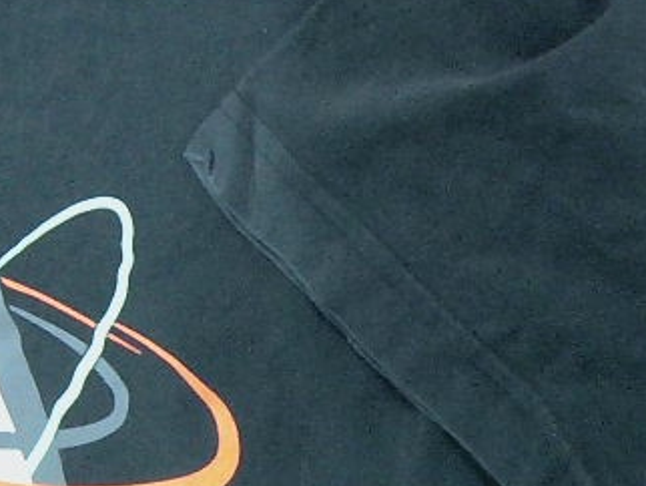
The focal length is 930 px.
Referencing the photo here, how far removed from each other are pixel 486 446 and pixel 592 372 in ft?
0.118

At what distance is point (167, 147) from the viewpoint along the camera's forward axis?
29.3cm

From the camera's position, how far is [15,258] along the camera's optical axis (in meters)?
0.310

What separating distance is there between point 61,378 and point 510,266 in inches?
5.89

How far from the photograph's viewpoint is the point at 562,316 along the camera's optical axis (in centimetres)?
21.5

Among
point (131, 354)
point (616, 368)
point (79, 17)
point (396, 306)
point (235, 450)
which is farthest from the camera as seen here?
point (79, 17)

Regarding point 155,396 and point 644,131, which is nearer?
point 644,131

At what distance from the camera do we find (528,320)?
221mm

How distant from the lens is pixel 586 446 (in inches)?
8.19

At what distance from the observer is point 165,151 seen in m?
0.293

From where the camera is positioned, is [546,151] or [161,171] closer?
[546,151]

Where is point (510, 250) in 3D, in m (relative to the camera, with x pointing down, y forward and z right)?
(0.002, 0.225, 0.046)

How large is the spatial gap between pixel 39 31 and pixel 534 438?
0.211 metres

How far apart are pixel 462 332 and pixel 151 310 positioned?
0.335 ft

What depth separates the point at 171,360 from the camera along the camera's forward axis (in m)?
0.280

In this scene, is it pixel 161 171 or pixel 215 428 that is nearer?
pixel 215 428

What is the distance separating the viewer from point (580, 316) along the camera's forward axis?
0.212 metres

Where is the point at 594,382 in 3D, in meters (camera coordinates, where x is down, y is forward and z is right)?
(0.032, 0.209, 0.063)

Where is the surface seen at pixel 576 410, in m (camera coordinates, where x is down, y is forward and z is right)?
(0.039, 0.211, 0.059)

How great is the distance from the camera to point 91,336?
29.3 cm

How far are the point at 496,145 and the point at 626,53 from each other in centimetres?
3.7

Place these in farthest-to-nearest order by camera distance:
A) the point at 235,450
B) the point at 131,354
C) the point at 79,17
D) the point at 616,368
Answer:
the point at 79,17 → the point at 131,354 → the point at 235,450 → the point at 616,368

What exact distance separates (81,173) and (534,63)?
0.501ft
